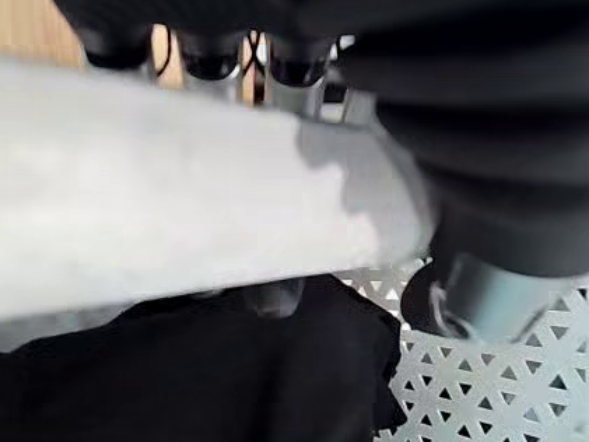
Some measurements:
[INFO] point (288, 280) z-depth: 11.3 centimeters
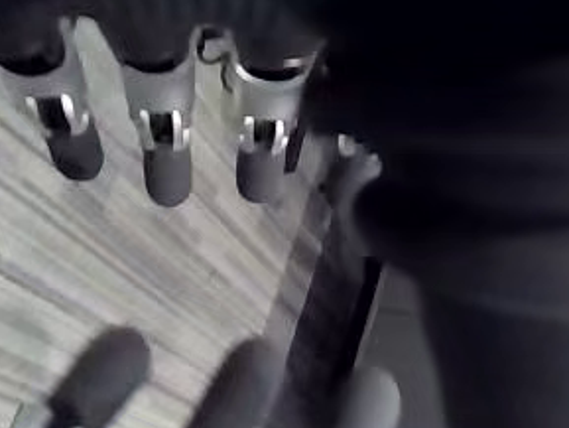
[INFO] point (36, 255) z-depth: 80.7 centimeters
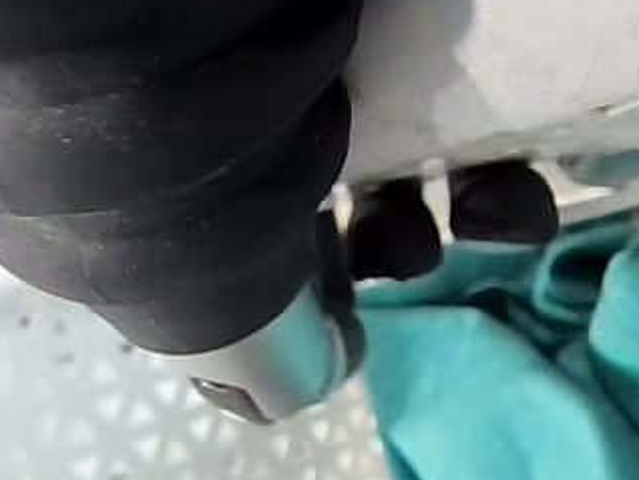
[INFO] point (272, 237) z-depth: 6.4 centimeters
